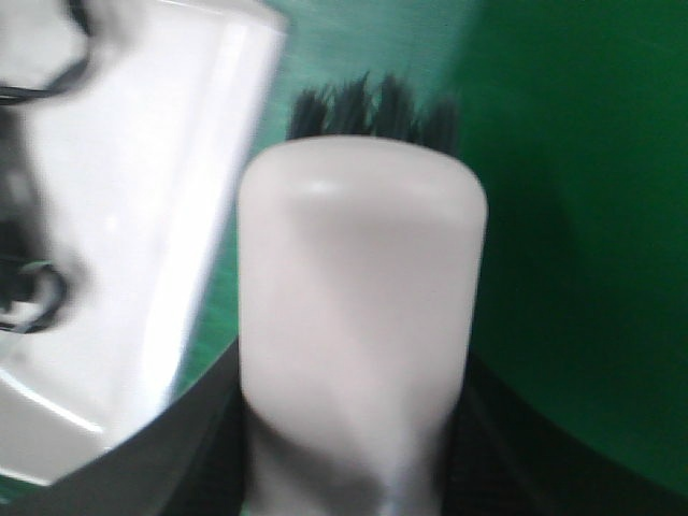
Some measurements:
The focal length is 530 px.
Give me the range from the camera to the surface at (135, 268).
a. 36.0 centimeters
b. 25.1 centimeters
b.

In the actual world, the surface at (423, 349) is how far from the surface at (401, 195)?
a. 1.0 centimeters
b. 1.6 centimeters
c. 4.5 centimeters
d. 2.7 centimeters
d.

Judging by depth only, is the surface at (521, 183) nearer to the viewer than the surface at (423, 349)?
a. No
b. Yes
a.

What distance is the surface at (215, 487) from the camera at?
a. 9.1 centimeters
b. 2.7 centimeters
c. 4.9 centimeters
a.

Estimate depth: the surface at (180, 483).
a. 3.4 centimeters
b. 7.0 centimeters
b.

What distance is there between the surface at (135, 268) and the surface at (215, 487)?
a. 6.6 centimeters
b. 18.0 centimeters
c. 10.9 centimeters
b.

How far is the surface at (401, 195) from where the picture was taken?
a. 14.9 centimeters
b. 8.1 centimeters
b.

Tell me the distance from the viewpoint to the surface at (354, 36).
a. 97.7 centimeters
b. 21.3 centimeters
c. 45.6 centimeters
b.

